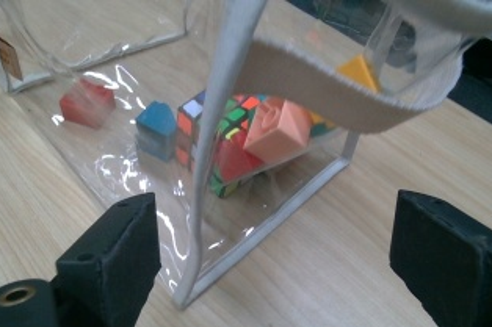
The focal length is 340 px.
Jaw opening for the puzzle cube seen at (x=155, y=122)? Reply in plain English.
Probably around 3.0 centimeters.
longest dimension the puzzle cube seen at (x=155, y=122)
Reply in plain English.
I'd say 4.3 centimeters.
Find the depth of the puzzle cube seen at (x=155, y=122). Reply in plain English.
I'd estimate 26.1 centimeters.
